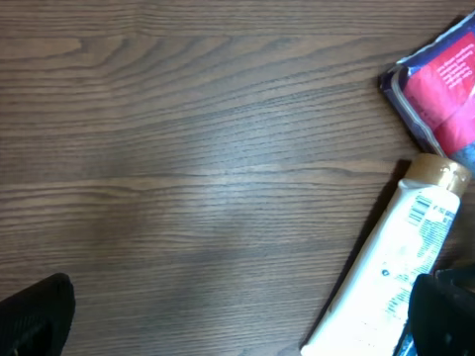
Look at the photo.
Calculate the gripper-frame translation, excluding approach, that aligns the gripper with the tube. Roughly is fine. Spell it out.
right: eleven centimetres / down: seventeen centimetres
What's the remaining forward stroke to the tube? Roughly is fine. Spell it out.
twelve centimetres
